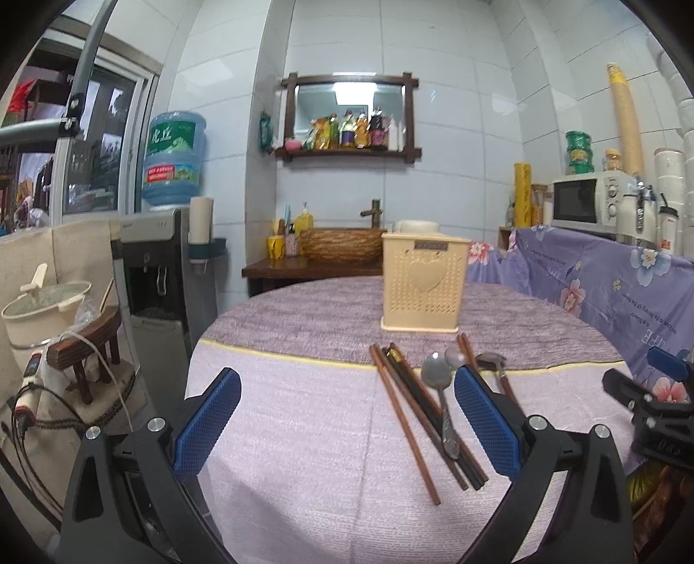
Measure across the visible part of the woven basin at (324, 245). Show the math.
Physical size ≈ 13.1 cm
Edges: (341, 262), (342, 228)
Size in pixels = √((342 - 341)² + (262 - 228)²) = 34 px
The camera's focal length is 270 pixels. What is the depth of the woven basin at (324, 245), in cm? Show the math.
Depth = focal length · physical size / size in pixels = 270 · 13.1 / 34 = 104.0 cm
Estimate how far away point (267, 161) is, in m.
1.185
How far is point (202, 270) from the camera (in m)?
0.890
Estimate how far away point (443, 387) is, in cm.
27.1
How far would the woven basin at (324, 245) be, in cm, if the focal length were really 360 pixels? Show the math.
Depth = focal length · physical size / size in pixels = 360 · 13.1 / 34 = 138.7 cm
